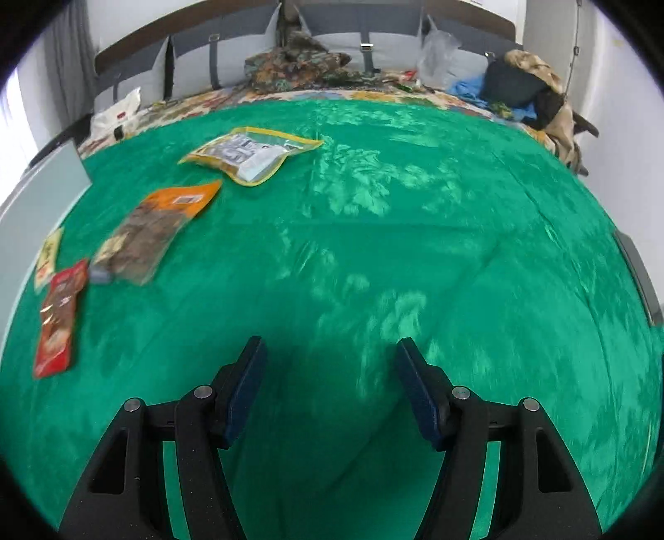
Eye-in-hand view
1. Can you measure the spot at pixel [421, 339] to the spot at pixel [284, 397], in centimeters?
~7.6 cm
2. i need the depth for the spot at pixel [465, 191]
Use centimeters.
~20.8 cm
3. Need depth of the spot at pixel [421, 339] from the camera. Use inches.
~5.0 in
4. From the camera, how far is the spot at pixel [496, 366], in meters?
~0.113 m
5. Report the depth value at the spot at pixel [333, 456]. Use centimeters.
~9.3 cm
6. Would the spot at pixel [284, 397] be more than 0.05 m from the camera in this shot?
Yep
